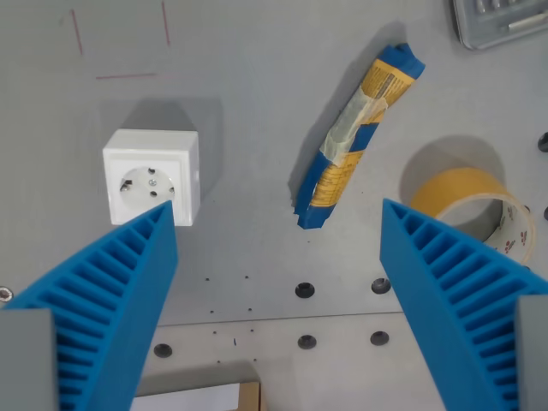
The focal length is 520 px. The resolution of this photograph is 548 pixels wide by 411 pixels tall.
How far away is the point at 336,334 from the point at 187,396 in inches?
6.43

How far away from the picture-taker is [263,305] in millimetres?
490

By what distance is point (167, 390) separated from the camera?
536 millimetres

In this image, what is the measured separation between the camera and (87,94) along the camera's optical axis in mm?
401

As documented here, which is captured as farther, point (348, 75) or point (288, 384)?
point (288, 384)

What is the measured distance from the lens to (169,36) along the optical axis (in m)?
0.382

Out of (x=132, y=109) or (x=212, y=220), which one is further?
(x=212, y=220)

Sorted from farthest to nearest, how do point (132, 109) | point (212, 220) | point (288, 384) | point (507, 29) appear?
point (288, 384) → point (212, 220) → point (132, 109) → point (507, 29)

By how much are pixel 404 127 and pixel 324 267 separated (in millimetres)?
144

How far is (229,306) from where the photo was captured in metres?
0.490

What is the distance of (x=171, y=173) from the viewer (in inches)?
14.77

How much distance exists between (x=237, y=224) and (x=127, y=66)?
0.512 feet

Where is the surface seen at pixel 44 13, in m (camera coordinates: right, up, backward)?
(-0.166, 0.142, -0.374)

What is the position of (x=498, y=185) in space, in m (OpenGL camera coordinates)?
(0.176, 0.020, -0.413)

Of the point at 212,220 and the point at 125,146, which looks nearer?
the point at 125,146

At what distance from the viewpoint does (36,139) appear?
0.416 m

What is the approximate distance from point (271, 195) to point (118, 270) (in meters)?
0.326

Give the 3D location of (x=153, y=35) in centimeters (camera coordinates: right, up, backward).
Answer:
(-9.0, 12.8, -38.2)

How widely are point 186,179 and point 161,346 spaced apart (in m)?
0.207

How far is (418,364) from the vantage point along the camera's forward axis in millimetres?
526

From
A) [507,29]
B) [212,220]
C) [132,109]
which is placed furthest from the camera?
[212,220]

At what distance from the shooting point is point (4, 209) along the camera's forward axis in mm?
442

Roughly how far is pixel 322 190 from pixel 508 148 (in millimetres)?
159
